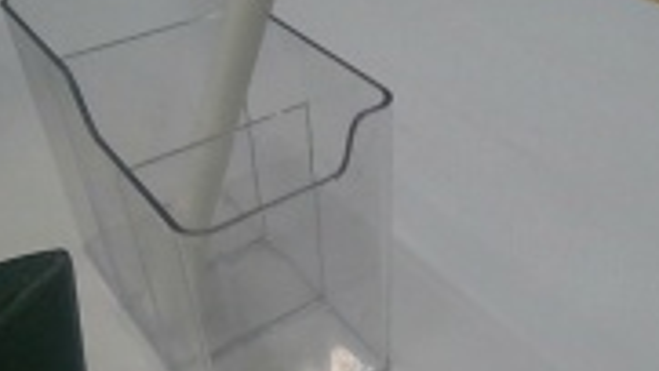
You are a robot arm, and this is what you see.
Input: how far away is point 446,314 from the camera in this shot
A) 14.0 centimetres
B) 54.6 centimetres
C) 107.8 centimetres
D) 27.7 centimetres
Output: D
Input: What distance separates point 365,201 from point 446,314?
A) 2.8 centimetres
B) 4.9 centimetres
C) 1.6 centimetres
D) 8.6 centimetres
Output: D
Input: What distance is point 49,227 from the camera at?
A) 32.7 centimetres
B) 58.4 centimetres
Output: A
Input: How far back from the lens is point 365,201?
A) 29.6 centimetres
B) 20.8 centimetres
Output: B
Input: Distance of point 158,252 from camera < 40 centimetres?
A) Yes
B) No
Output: A
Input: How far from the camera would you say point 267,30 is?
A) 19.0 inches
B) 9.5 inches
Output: B
